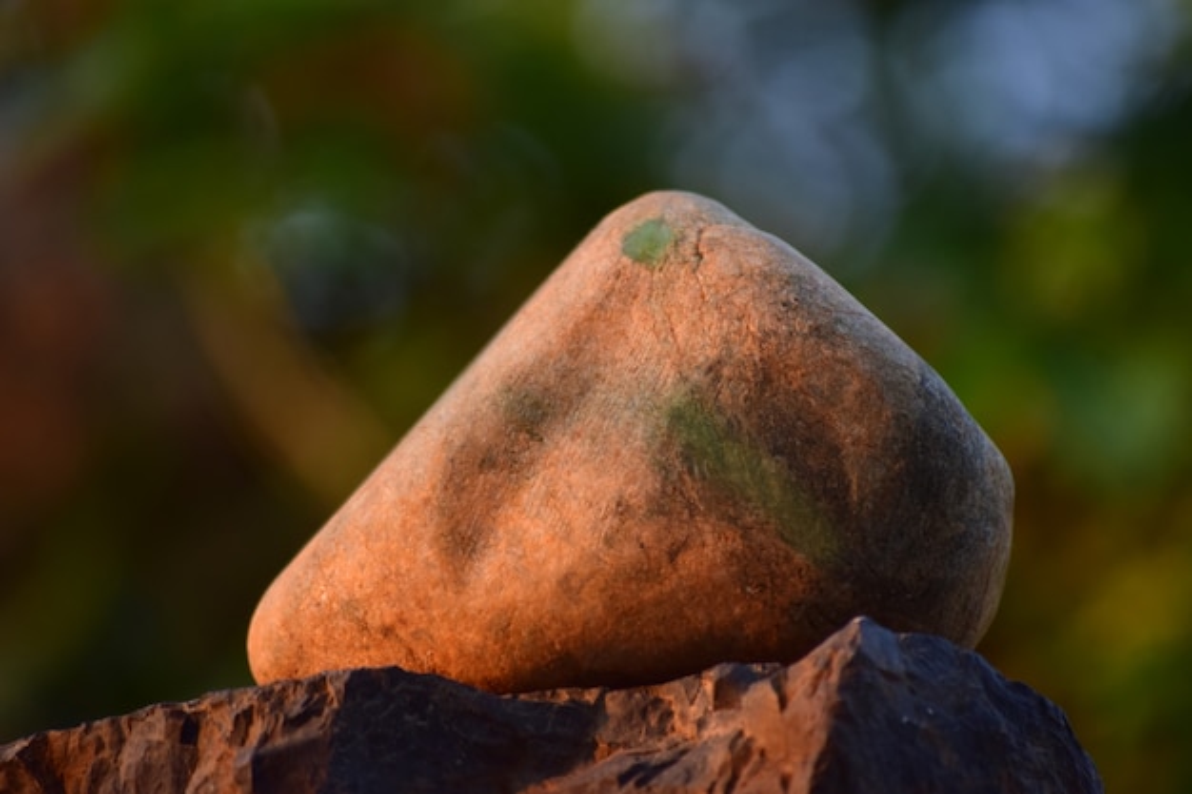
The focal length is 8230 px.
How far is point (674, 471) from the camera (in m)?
1.324
